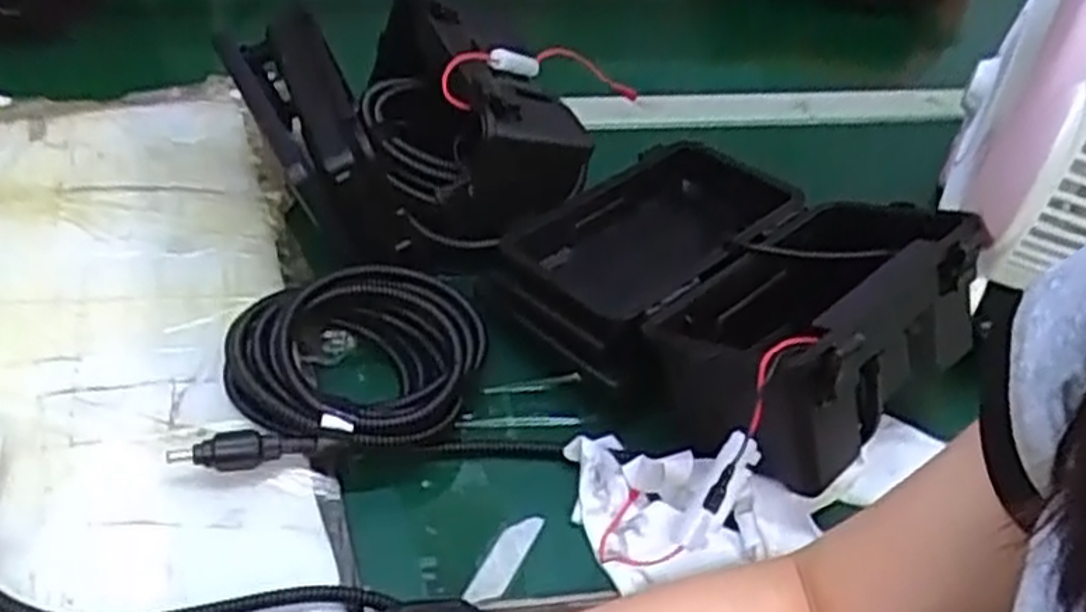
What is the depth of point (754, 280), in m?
0.484
